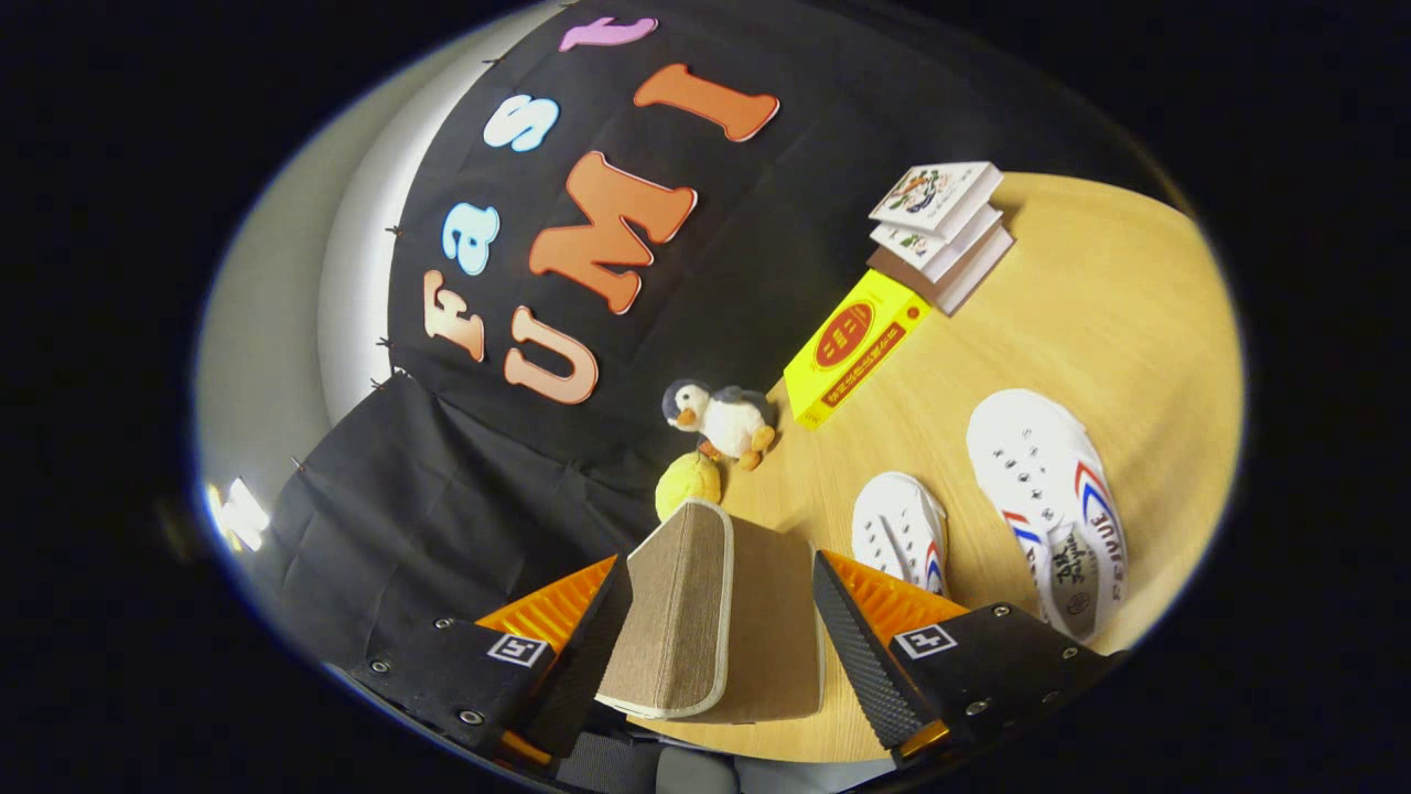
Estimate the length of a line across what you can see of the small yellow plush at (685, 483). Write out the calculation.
True size ≈ 13.8 cm
Edges: (655, 492), (719, 473)
Size in pixels = √((719 − 655)² + (492 − 473)²) = 67 px
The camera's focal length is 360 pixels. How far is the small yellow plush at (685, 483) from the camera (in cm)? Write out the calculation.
Distance from the camera = focal length × true size ÷ size in pixels = 360 × 13.8 ÷ 67 = 74.1 cm
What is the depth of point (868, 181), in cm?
55.8
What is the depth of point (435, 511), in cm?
87.3
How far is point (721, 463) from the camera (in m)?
0.80
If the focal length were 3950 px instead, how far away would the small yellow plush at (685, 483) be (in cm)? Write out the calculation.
Distance from the camera = focal length × true size ÷ size in pixels = 3950 × 13.8 ÷ 67 = 813.6 cm
